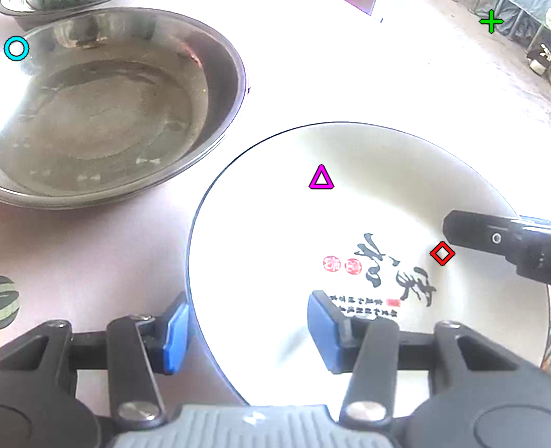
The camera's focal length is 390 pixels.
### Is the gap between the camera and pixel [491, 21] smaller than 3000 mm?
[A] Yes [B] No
[A]

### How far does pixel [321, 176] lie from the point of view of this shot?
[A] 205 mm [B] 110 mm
[A]

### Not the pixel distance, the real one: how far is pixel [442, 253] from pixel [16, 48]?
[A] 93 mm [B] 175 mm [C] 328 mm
[C]

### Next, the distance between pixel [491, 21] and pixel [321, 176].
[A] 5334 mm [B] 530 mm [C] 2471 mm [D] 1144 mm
[C]

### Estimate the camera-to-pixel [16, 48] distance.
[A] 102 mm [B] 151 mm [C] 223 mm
[C]

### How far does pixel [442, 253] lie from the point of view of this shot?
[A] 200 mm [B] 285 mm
[A]

